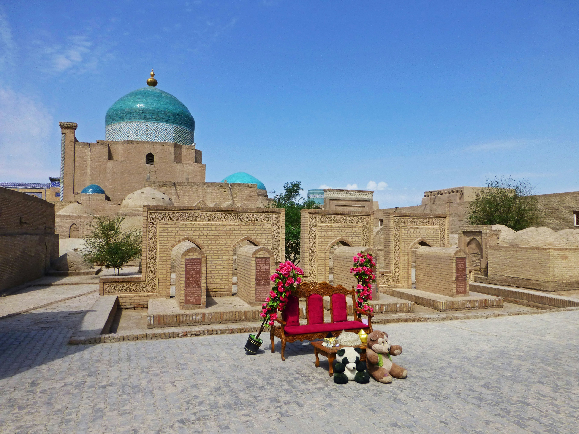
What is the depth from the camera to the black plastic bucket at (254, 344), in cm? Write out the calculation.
Opposite edges: (256, 337), (246, 353)
Physical size across the line of sight ≈ 28.1 cm
Size in pixels = √((256 - 246)² + (353 - 337)²) = 19 px
Focal length ≈ 390 px
Distance from the camera = focal length × physical size / size in pixels = 390 × 28.1 / 19 = 576.8 cm
